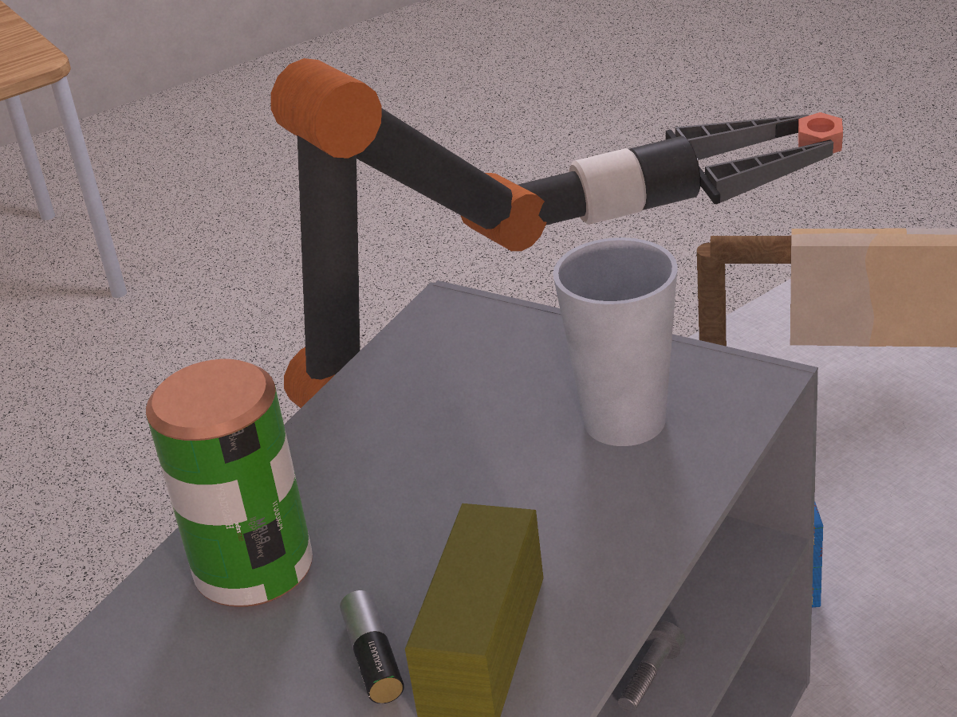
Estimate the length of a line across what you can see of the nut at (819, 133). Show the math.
Actual size ~ 3.9 cm
Edge pixels: (798, 133), (842, 133)
Size in the image = 842 - 798 = 44 px
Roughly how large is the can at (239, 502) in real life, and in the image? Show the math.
Actual size ~ 13.3 cm
Edge pixels: (199, 363), (268, 602)
Size in the image = sqrt((268 - 199)**2 + (602 - 363)**2) = 249 px
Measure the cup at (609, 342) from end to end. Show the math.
Actual size ~ 12.0 cm
Edge pixels: (602, 442), (617, 238)
Size in the image = sqrt((617 - 602)**2 + (442 - 238)**2) = 205 px
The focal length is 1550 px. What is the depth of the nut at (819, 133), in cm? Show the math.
Distance from the camera = focal length * actual size / size in the image = 1550 * 3.9 / 44 = 137.4 cm
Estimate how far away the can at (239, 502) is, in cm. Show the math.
Distance from the camera = focal length * actual size / size in the image = 1550 * 13.3 / 249 = 82.8 cm
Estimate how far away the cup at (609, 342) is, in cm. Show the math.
Distance from the camera = focal length * actual size / size in the image = 1550 * 12.0 / 205 = 90.7 cm
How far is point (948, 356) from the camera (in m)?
1.404
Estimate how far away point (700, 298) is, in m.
1.204
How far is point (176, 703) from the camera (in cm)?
77.7
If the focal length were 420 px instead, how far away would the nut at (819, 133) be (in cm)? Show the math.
Distance from the camera = focal length * actual size / size in the image = 420 * 3.9 / 44 = 37.2 cm
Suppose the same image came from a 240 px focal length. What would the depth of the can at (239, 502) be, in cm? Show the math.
Distance from the camera = focal length * actual size / size in the image = 240 * 13.3 / 249 = 12.8 cm
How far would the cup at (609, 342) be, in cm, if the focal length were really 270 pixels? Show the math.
Distance from the camera = focal length * actual size / size in the image = 270 * 12.0 / 205 = 15.8 cm
